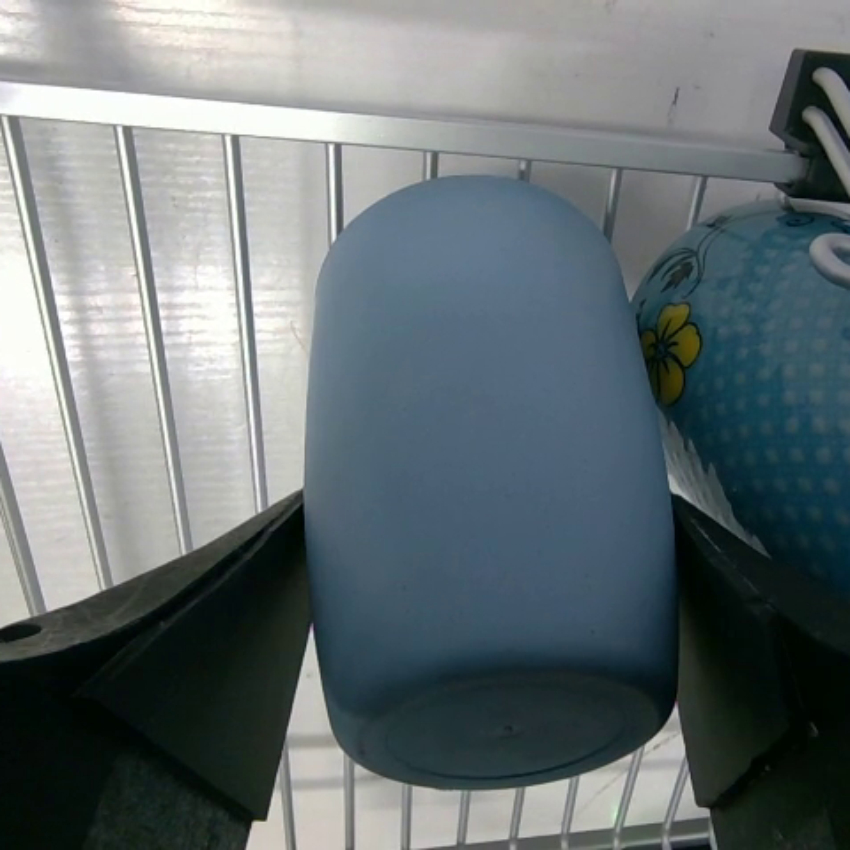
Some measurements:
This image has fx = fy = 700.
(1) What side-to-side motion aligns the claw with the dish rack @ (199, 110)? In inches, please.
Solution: 2.3 inches left.
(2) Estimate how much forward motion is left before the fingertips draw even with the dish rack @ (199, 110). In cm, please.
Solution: 5.4 centimetres.
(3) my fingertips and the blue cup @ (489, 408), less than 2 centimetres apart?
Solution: No.
